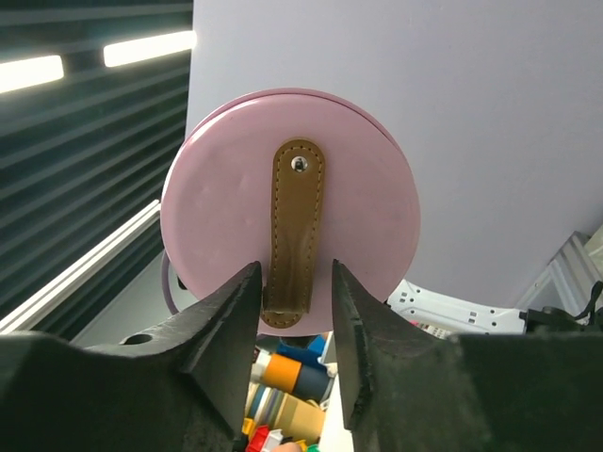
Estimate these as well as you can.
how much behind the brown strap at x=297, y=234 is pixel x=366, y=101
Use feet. 2 ft
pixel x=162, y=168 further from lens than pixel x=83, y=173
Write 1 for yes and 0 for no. 1
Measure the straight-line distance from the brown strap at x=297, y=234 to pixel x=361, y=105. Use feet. 2 ft
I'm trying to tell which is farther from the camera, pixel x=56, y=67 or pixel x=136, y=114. pixel x=136, y=114
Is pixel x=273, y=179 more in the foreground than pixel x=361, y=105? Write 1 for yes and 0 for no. 1
